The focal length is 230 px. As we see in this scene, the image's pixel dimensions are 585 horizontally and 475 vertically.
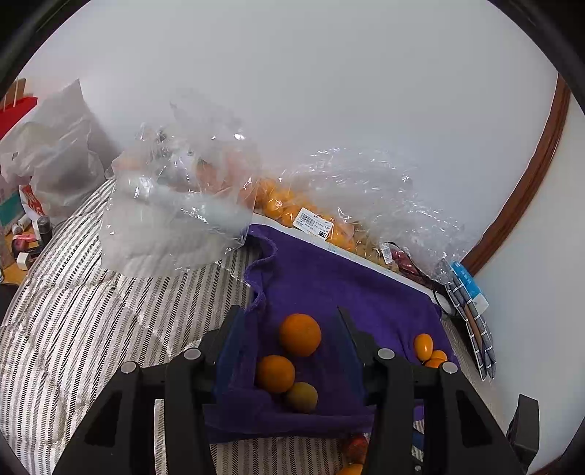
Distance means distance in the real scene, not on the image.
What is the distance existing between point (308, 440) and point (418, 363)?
0.675ft

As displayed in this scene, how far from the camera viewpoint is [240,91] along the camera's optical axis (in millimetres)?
294

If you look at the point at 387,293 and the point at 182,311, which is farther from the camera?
the point at 387,293

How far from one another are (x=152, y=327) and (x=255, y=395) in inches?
4.02

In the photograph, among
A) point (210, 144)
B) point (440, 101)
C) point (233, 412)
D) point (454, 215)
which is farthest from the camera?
point (454, 215)

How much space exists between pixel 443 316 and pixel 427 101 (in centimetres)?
47.7

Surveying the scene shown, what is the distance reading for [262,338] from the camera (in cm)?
18.9

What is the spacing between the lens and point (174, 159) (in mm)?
191

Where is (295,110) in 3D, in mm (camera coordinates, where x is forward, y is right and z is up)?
(326, 11, 240)

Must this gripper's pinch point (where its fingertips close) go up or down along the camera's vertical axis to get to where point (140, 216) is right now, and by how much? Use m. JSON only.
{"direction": "up", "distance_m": 0.062}

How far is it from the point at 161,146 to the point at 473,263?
2.909ft

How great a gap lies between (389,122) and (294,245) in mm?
311

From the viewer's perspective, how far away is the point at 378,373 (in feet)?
0.224

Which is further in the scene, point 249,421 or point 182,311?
point 182,311

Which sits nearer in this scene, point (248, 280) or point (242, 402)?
point (242, 402)

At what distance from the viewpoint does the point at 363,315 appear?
284 millimetres

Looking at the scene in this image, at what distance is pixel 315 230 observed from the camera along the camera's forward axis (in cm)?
35.2

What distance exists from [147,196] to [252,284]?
115mm

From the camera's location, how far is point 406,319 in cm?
31.7

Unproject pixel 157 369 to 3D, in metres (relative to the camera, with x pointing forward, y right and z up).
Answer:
(0.066, -0.050, -0.044)

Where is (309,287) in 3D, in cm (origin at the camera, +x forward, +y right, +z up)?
(27.3, 2.5, -4.2)

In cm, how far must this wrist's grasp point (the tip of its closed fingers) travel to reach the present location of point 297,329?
6.4

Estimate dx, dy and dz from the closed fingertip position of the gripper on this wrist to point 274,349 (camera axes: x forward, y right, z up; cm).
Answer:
(5.8, -1.3, -5.2)

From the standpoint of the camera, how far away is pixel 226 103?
304mm

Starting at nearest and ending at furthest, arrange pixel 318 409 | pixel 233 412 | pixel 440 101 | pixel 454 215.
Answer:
pixel 233 412
pixel 318 409
pixel 440 101
pixel 454 215

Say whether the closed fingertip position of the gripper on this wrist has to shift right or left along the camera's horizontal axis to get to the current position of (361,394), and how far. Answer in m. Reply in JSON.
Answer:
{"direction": "right", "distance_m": 0.025}

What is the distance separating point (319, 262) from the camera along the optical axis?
28.8 centimetres
